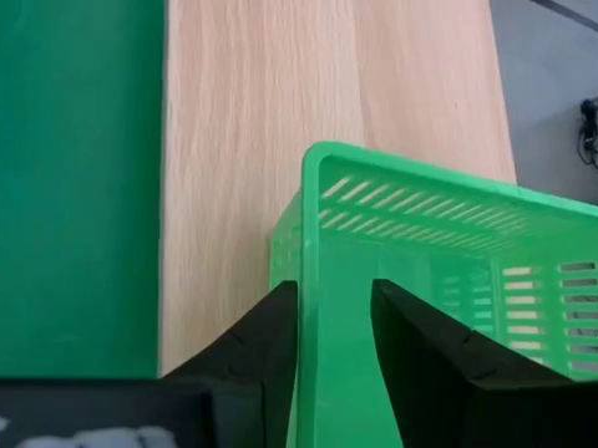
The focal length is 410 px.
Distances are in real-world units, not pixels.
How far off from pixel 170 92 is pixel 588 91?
2692 mm

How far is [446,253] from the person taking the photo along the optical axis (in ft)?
0.604

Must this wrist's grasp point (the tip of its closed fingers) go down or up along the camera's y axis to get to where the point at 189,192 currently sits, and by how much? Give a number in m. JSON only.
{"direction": "up", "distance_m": 0.031}

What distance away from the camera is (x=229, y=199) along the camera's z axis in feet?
0.481

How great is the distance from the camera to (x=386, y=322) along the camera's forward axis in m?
0.092

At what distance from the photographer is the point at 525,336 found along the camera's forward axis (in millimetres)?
184

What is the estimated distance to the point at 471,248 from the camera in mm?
180

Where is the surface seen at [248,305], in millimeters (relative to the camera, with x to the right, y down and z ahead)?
(-18, 29, 141)

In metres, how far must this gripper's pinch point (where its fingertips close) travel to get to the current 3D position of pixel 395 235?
0.063

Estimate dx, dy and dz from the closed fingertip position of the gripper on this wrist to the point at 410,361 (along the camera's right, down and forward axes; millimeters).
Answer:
(12, 7, -30)

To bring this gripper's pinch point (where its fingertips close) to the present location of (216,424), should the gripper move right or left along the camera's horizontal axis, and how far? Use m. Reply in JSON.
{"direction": "left", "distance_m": 0.017}

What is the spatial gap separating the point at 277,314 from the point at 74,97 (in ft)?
0.851

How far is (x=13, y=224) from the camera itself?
0.239m

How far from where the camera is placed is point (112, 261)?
0.852 feet

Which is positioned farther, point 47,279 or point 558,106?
point 558,106

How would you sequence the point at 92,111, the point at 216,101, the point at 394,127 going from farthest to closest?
the point at 92,111
the point at 394,127
the point at 216,101

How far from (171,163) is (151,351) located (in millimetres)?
166

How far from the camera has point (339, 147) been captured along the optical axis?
0.108 m

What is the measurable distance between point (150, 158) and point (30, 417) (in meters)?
0.269

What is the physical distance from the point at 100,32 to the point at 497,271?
29.9 cm

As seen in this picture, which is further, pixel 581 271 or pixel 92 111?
pixel 92 111

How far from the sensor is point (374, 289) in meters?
0.103

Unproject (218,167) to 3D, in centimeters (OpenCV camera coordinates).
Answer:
(-2.9, -2.1, 14.7)

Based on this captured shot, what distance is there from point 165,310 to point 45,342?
15.4 cm

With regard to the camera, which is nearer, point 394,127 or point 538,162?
point 394,127

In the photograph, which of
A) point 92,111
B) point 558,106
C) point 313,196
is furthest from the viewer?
point 558,106

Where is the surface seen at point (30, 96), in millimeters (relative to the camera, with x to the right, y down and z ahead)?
(-173, -82, 257)
